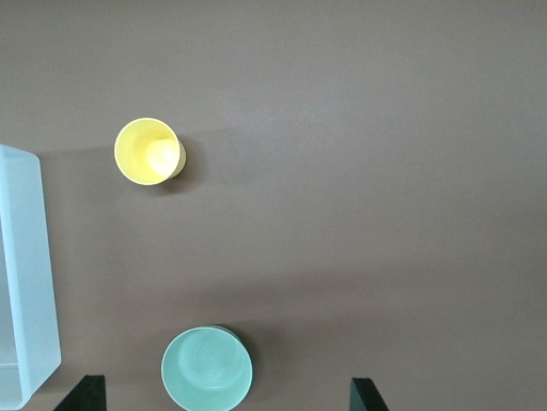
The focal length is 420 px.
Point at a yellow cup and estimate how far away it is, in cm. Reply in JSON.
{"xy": [150, 152], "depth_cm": 55.3}
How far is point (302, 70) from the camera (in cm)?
53.7
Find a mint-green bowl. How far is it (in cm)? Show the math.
Pixel: (206, 367)
Edges: (161, 370), (251, 370)
Apparent size = 251 − 161 = 90 px
Physical size ≈ 12.1 cm
Distance from the camera = focal length × physical size / apparent size = 420 × 12.1 / 90 = 56.5 cm
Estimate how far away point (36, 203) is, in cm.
55.0
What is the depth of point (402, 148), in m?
0.541
